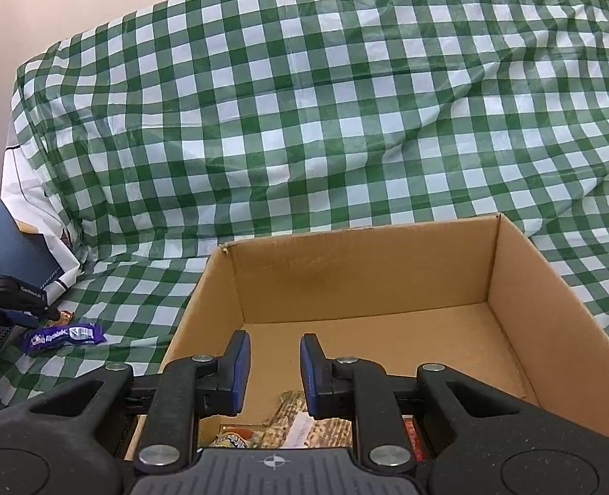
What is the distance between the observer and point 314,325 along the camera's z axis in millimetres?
399

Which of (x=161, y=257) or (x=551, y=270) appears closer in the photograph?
(x=551, y=270)

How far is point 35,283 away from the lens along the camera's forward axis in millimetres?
513

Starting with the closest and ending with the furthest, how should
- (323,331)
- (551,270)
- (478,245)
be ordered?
(551,270)
(478,245)
(323,331)

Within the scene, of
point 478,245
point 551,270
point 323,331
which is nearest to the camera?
point 551,270

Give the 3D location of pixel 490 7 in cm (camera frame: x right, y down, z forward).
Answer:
(32.0, -39.8, 51.1)

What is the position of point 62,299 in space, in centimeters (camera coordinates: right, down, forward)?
(-37.3, 8.1, 52.0)

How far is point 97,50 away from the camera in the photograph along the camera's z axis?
0.564 meters

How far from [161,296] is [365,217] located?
1.029 feet

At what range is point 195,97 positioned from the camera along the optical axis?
1.887ft

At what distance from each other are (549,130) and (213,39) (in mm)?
566

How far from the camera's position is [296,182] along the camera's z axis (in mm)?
577

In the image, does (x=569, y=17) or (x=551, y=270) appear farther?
(x=569, y=17)

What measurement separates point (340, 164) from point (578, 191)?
0.368m

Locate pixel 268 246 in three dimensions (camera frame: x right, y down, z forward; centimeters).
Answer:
(-3.3, -0.1, 36.3)

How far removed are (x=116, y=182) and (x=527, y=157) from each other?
0.666m

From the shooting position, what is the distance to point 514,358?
0.314 metres

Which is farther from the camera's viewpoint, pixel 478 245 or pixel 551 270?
pixel 478 245

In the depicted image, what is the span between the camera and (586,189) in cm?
46.6

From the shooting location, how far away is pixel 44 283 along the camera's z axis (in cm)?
53.7

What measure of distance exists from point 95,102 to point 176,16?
0.645 ft

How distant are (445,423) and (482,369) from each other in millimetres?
288

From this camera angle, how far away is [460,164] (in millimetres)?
560
